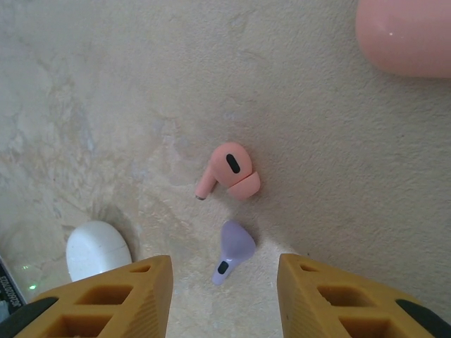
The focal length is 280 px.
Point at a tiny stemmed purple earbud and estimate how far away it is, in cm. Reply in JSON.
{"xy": [234, 253], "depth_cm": 10.5}
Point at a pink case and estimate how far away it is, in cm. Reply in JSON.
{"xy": [405, 35], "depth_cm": 6.1}
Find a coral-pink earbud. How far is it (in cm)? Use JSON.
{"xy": [232, 173], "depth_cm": 10.0}
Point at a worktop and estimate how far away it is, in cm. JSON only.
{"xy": [105, 105], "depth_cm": 16.2}
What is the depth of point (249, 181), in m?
0.101
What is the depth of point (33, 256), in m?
0.259
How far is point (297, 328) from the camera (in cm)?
7.2
